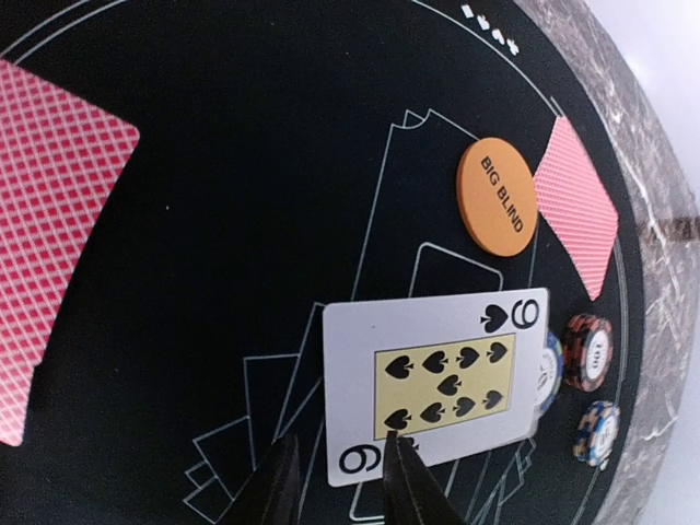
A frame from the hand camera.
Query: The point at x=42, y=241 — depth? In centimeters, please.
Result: about 6.8 cm
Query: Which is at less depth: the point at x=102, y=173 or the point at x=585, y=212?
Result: the point at x=102, y=173
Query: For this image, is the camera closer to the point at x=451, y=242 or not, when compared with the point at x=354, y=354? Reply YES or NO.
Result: NO
